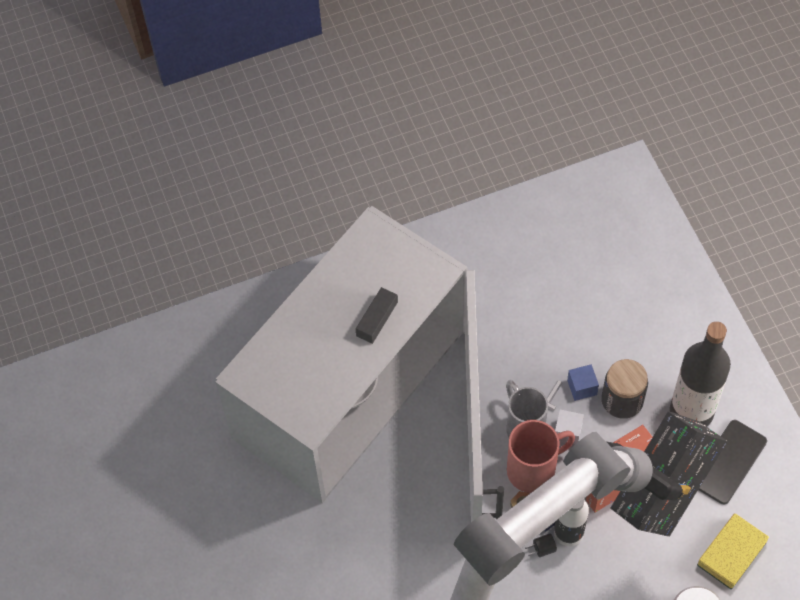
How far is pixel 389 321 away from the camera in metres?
2.70

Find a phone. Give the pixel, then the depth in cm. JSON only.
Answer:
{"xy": [733, 461], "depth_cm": 279.9}

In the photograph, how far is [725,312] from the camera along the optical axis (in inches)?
115.76

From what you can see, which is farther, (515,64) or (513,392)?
(515,64)

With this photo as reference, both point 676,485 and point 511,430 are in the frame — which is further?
point 511,430

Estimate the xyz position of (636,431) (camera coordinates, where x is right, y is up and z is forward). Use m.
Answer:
(0.388, -0.216, 2.750)

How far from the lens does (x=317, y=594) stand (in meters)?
2.72

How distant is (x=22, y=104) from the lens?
12.976 ft

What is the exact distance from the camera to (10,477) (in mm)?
2826

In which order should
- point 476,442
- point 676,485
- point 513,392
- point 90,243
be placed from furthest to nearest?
point 90,243 > point 513,392 > point 476,442 > point 676,485

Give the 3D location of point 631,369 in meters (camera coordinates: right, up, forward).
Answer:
(0.385, -0.116, 2.787)

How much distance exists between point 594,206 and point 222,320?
27.72 inches

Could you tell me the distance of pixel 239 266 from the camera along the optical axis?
3733mm

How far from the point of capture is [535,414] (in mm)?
2847

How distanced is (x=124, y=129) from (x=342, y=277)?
53.10 inches

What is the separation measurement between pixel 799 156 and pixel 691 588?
1.48 m

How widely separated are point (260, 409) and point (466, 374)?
0.41 metres

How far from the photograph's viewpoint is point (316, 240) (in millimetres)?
3760
